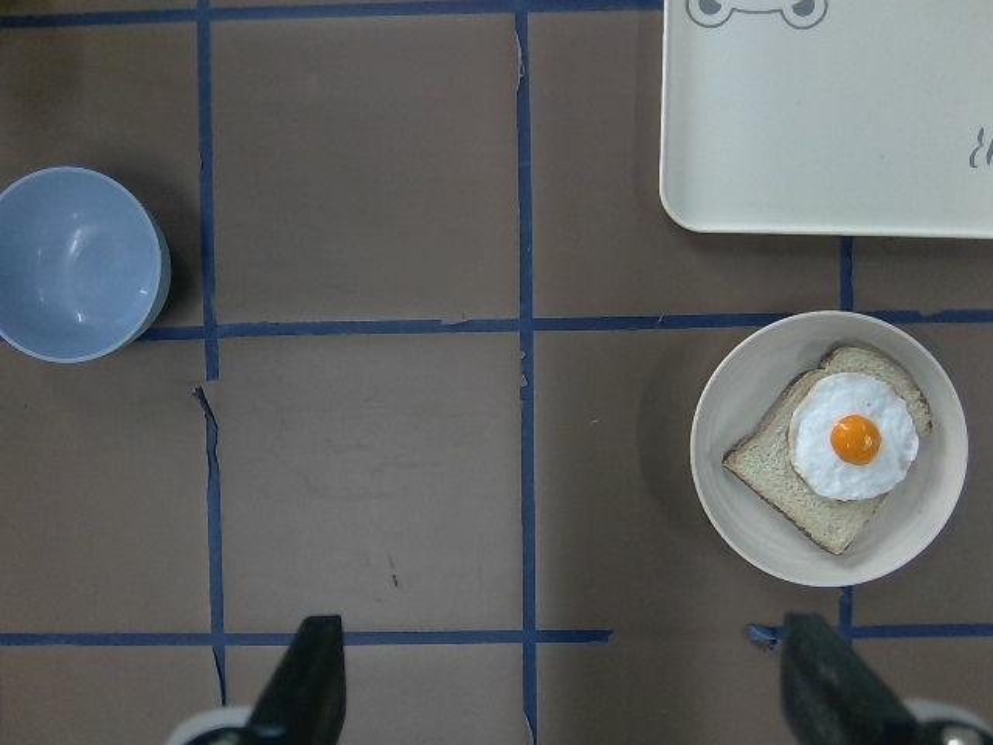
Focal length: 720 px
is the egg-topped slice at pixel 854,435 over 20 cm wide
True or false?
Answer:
False.
